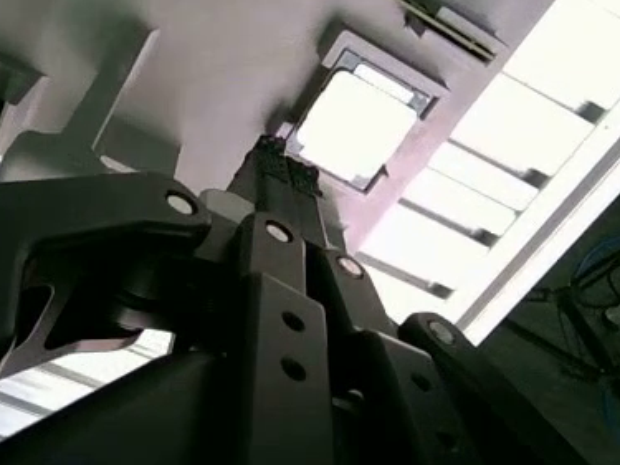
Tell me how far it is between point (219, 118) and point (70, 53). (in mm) 73 mm
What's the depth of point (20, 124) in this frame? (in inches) 11.2 in
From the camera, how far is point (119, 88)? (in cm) 21.9 cm
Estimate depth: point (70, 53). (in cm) 28.4 cm
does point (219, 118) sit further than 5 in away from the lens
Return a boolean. True
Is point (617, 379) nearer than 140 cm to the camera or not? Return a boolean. True
